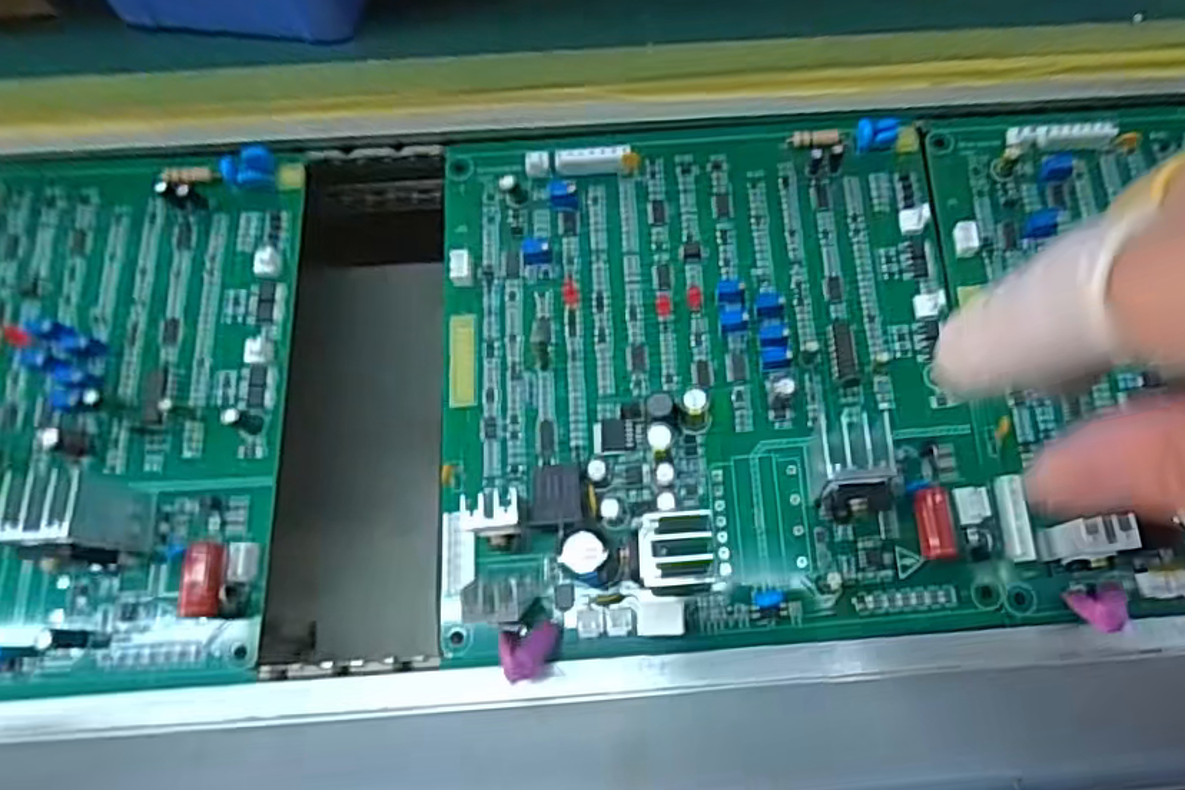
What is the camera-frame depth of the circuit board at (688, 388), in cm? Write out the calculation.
Edges: (442, 452), (988, 452)
Real size across the view ≈ 17.8 cm
Size in pixels = 988 − 442 = 546 px
Focal length ≈ 800 px
Distance = focal length × real size / size in pixels = 800 × 17.8 / 546 = 26.1 cm
